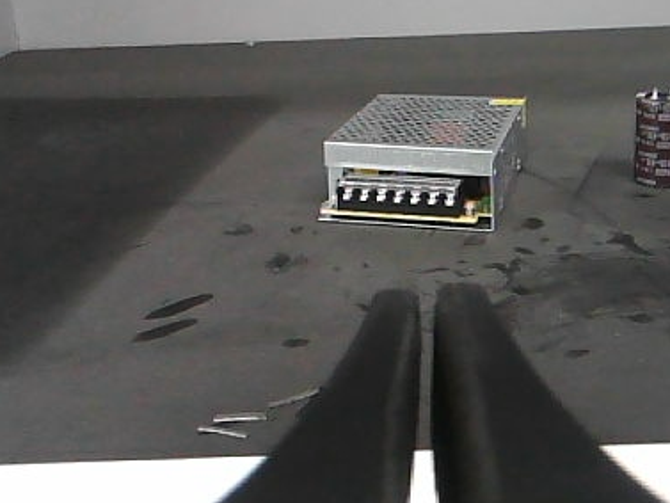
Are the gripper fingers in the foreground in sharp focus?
No, the gripper fingers appear blurred.

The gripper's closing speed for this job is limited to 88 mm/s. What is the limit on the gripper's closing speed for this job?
The closing speed is limited to 88 mm/s.

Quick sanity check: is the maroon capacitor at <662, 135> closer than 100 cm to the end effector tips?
yep

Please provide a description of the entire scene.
A metal-cased power supply with a perforated top and a row of screw terminals rests on a dark, stained surface. A dark reddish cylindrical component with printed markings stands at the right edge, and a few thin metallic pieces lie towards the front. Two dark, blurred gripper fingers extend into the view from the bottom.

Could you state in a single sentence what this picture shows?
The picture shows a robot gripper's view of a dark work surface holding a silver power supply unit and a few smaller items.

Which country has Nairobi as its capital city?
Kenya

